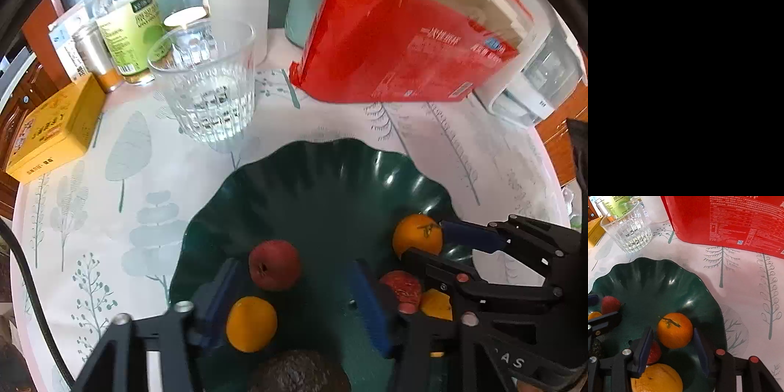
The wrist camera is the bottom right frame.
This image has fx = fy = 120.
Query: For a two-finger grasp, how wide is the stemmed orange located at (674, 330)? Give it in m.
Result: I'd put it at 0.035 m.
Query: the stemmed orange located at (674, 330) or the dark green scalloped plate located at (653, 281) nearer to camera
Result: Going with the stemmed orange.
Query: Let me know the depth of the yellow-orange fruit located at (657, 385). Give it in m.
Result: 0.087 m.
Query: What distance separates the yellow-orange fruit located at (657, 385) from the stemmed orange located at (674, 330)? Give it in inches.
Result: They're about 2.2 in apart.
